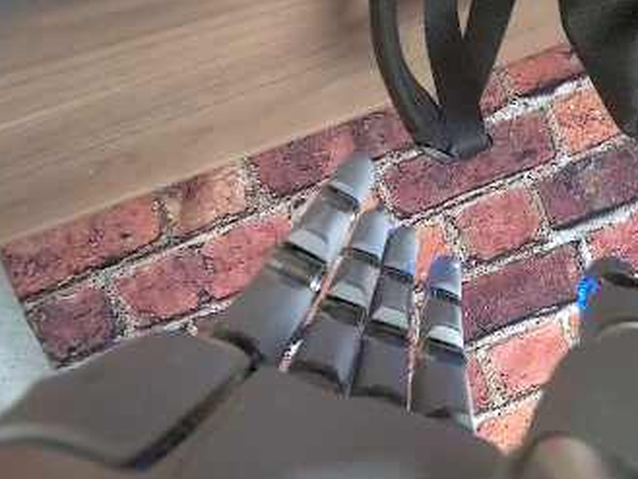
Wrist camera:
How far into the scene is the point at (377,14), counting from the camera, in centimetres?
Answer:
~23.8 cm
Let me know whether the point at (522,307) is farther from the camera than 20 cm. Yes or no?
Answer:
Yes
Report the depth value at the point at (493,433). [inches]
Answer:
~16.6 in
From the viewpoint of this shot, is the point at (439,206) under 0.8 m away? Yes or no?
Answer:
Yes
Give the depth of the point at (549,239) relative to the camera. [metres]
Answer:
~0.423 m
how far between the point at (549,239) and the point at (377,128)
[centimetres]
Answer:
~21.6 cm
